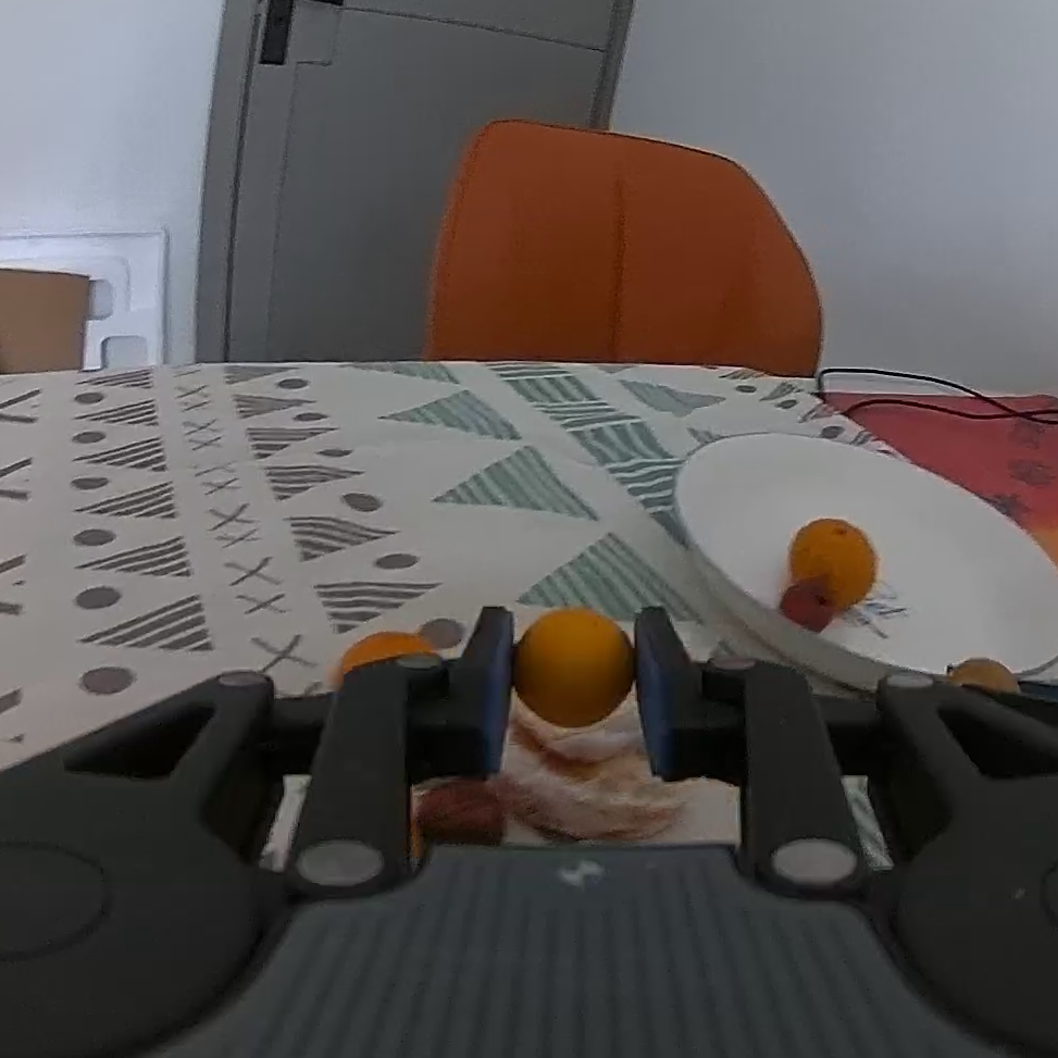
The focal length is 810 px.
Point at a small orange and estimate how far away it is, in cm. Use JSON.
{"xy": [572, 658], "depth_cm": 13.0}
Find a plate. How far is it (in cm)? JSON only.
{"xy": [965, 584], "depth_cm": 37.8}
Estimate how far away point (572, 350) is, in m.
0.831
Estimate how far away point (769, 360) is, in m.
0.894
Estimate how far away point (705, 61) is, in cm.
145.7
